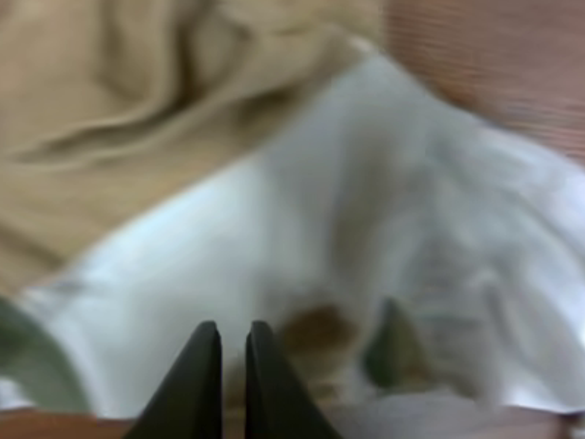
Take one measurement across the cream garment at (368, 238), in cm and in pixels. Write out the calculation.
Actual span ≈ 12.1 cm
Opposite edges: (362, 400), (376, 55)
Apparent span = √((376 - 362)² + (400 - 55)²) = 345 px
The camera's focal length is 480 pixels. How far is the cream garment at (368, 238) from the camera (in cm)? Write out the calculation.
Depth = focal length · actual span / apparent span = 480 · 12.1 / 345 = 16.8 cm
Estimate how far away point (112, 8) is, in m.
0.121
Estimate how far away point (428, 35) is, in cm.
15.4
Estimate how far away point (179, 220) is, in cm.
13.7
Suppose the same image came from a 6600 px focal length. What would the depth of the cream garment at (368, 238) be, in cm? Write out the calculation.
Depth = focal length · actual span / apparent span = 6600 · 12.1 / 345 = 231.5 cm
